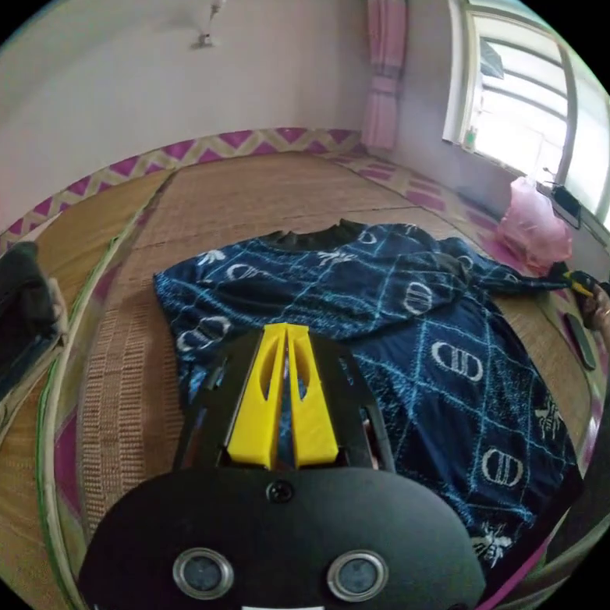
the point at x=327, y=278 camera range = 31.0 centimetres
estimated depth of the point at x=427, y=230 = 49.4 centimetres
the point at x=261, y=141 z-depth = 121.3 centimetres
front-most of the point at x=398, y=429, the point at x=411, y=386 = the point at x=398, y=429
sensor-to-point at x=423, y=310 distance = 26.8 centimetres
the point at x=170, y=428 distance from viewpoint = 16.1 centimetres
